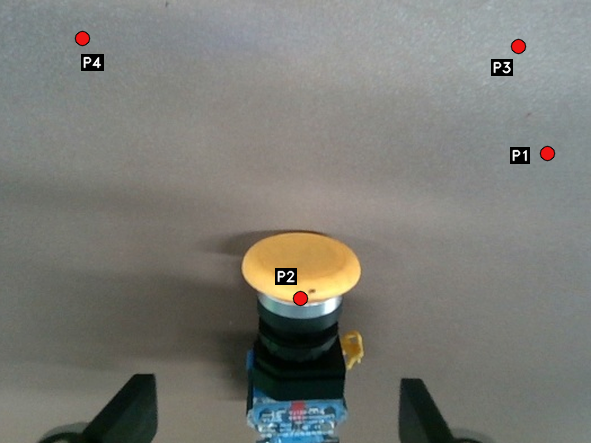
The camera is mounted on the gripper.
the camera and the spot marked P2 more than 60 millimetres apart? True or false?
true
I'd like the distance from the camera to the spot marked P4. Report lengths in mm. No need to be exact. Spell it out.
one hundred thirty-one millimetres
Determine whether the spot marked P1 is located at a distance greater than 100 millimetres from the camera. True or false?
true
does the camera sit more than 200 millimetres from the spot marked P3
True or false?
false
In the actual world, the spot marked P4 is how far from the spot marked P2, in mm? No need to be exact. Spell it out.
ninety-nine millimetres
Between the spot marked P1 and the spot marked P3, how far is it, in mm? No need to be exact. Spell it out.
thirty-nine millimetres
